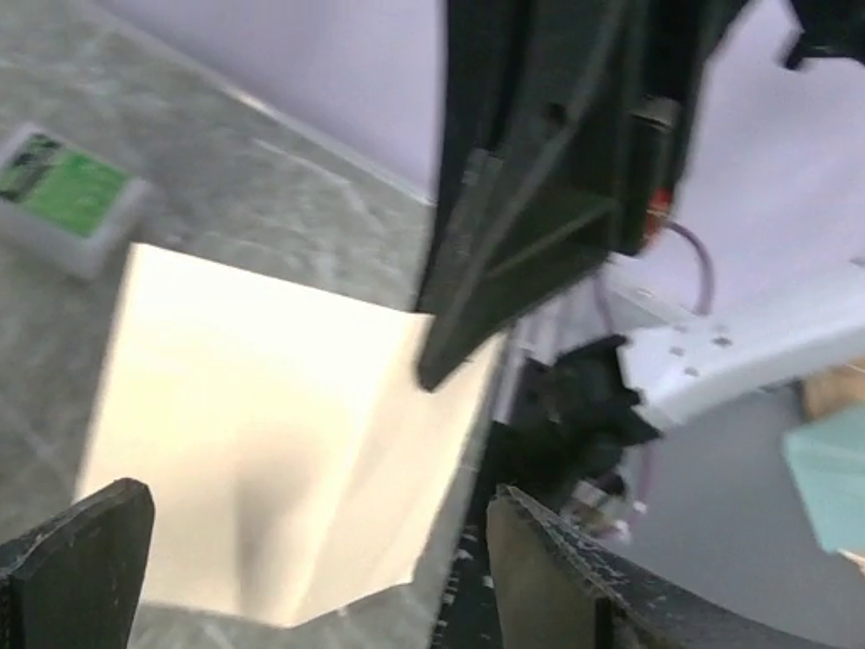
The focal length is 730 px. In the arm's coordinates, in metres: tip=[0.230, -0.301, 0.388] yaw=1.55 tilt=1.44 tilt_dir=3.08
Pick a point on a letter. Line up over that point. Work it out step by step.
Letter: at (258, 441)
Where the gripper would land: (222, 614)
Offset right in the picture ≈ -0.003 m
Offset up in the picture ≈ 0.039 m
Picture right, in the arm's axes = (cos(yaw), sin(yaw)) = (cos(1.55), sin(1.55)) = (0.021, 1.000)
Picture up, in the arm's axes = (-sin(yaw), cos(yaw)) = (-1.000, 0.021)
Move = offset right × picture right + offset up × picture up = -0.003 × (0.021, 1.000) + 0.039 × (-1.000, 0.021) = (-0.039, -0.002) m
Goal = tip + move = (0.230, -0.301) + (-0.039, -0.002) = (0.191, -0.303) m
Length of the move = √((-0.039)² + (-0.002)²) = 0.039 m
Lined up to begin with (within 0.02 m)? 0.039 ≥ 0.02, so no
